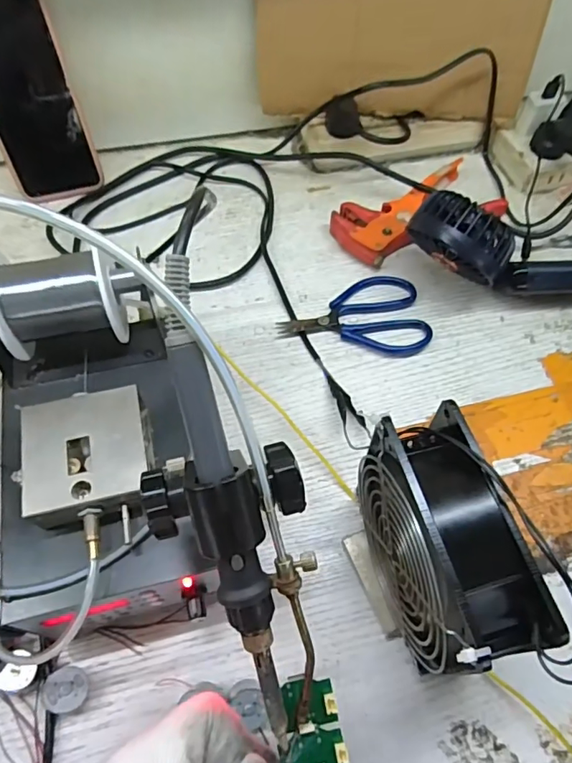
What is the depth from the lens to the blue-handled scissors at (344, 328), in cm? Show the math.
Opposite edges: (278, 323), (424, 349)
Physical size parallel to the image plane ≈ 12.9 cm
Apparent size = √((424 - 278)² + (349 - 323)²) = 148 px
Focal length ≈ 500 px
Depth = focal length × physical size / apparent size = 500 × 12.9 / 148 = 43.6 cm
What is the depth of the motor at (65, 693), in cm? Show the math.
Opposite edges: (65, 665), (65, 714)
Physical size parallel to the image plane ≈ 2.8 cm
Apparent size = 714 - 665 = 49 px
Depth = focal length × physical size / apparent size = 500 × 2.8 / 49 = 28.6 cm
